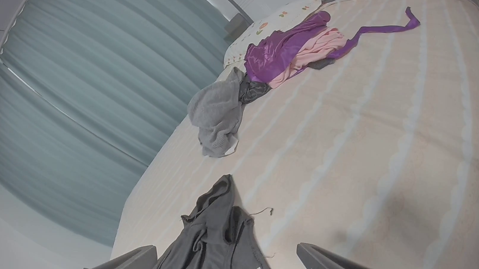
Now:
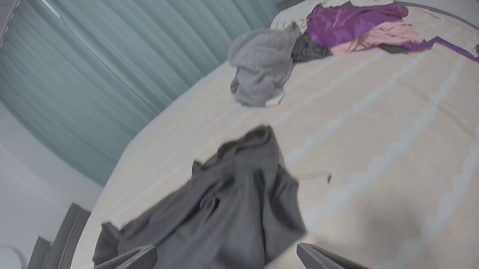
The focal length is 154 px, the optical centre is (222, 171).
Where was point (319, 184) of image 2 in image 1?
[266, 218]
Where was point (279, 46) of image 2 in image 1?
[226, 97]
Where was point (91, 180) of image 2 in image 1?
[98, 242]
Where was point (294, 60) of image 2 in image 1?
[243, 103]
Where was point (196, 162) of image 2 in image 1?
[183, 216]
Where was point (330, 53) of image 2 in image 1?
[269, 87]
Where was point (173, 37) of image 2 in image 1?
[142, 95]
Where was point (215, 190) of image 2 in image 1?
[201, 237]
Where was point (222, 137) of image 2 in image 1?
[199, 190]
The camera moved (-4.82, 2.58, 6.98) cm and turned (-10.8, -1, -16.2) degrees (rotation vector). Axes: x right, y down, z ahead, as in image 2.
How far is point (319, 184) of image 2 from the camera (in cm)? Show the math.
Match in image 1: (266, 218)
Lens distortion: too large to triangulate
Depth ≈ 13.8 cm
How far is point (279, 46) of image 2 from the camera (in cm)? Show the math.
Match in image 1: (226, 97)
Lens distortion: too large to triangulate
Depth ≈ 28.2 cm
